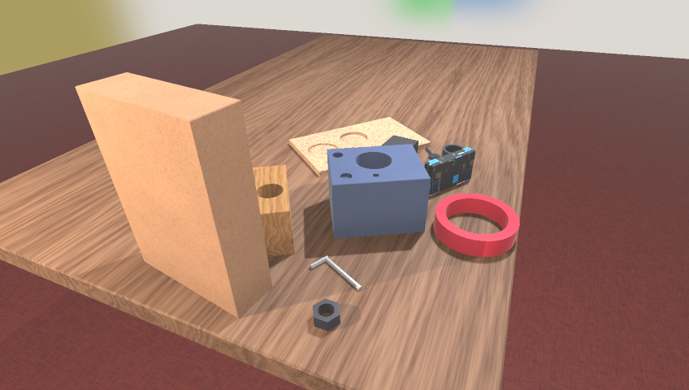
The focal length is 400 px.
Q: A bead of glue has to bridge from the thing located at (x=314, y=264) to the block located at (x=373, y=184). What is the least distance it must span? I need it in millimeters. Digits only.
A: 36
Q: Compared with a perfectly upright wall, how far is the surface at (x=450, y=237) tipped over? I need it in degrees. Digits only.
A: 0
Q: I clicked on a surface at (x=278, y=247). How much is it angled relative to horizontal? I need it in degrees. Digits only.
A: 90
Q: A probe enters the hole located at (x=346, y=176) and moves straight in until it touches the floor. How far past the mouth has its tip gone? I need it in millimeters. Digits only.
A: 4
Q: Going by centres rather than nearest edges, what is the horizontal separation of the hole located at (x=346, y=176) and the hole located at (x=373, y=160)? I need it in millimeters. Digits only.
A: 53
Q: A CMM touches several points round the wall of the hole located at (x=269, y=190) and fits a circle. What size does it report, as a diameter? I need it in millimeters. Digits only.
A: 32
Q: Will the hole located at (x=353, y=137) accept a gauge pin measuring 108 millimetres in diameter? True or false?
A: false
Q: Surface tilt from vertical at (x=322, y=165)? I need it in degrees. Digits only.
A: 90
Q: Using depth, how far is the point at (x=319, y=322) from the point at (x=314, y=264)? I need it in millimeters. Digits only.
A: 86
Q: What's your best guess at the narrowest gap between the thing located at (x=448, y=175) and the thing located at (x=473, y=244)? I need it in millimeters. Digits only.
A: 40
